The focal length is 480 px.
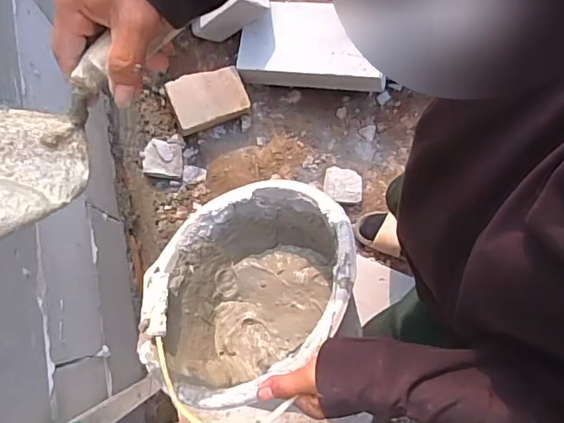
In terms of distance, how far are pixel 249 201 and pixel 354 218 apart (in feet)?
2.368

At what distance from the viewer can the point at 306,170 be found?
134.7 centimetres

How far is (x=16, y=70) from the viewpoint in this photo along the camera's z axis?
69.4 centimetres

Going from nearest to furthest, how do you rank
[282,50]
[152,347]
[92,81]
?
[92,81] → [152,347] → [282,50]

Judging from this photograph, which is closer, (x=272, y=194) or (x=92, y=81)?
(x=92, y=81)

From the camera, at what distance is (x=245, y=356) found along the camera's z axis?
0.651 meters

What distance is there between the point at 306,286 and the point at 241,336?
113 millimetres

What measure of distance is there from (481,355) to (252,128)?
41.48 inches

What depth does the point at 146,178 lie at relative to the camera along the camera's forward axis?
128.1 cm

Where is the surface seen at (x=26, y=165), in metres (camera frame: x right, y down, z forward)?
(-0.181, -0.032, 0.345)

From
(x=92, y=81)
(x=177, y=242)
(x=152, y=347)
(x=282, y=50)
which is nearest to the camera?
(x=92, y=81)

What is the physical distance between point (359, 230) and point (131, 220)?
1.948 feet

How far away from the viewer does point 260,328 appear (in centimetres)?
66.5

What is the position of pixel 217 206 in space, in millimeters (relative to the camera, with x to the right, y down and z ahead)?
(-87, -7, 648)

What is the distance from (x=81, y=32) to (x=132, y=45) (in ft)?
0.128

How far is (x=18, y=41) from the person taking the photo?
0.728 m

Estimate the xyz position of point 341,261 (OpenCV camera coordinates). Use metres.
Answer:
(0.062, 0.052, 0.502)

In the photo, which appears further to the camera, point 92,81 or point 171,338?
point 171,338

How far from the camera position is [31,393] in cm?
59.0

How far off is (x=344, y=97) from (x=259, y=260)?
2.706 feet

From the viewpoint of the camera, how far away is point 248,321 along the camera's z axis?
670 millimetres

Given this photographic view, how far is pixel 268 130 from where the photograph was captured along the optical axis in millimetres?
1369

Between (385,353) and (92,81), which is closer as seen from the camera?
(92,81)
